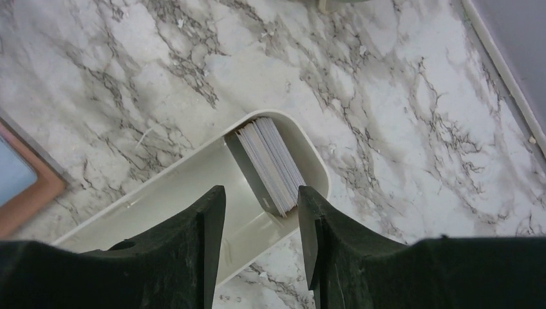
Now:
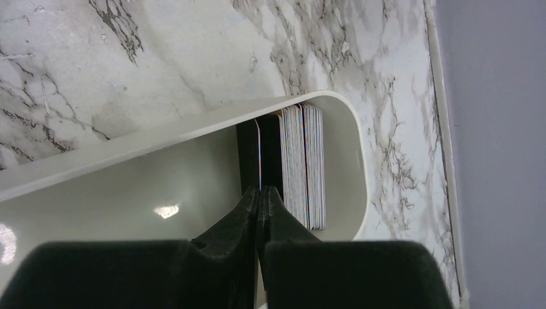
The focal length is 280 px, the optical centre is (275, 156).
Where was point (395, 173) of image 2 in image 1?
[448, 141]
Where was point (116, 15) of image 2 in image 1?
[201, 86]
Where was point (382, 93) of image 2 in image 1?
[412, 74]
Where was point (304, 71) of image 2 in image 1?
[329, 80]
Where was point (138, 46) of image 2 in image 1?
[215, 99]
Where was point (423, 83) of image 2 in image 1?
[461, 51]
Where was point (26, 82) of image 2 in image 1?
[168, 133]
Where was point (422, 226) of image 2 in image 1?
[502, 188]
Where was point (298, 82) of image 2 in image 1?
[326, 89]
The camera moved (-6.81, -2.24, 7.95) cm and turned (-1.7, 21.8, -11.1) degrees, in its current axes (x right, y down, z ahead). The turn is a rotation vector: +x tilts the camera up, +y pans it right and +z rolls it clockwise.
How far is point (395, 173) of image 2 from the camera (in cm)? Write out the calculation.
Same point in image 1: (448, 141)
Lens distortion: small
Without the rotation = (448, 141) rotated by (1.7, -21.8, 11.1) degrees = (325, 155)
Shift in x = 325 - 395 = -70 px
Pixels from centre = 325 - 275 = 50 px
Depth = (focal length * move right - pixels from centre * move ahead) / shift = (280 * (-6.81) - 50 * 7.95) / (-70) = (-1906.8 - 397.5) / (-70) = -2304.3 / (-70) = 32.9 cm
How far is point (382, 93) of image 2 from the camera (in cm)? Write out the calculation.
Same point in image 1: (412, 74)
Lens distortion: small
Without the rotation = (412, 74) rotated by (1.7, -21.8, 11.1) degrees = (309, 90)
Shift in x = 309 - 382 = -73 px
Pixels from centre = 309 - 275 = 34 px
Depth = (focal length * move right - pixels from centre * move ahead) / shift = (280 * (-6.81) - 34 * 7.95) / (-73) = (-1906.8 - 270.3) / (-73) = -2177.1 / (-73) = 29.8 cm
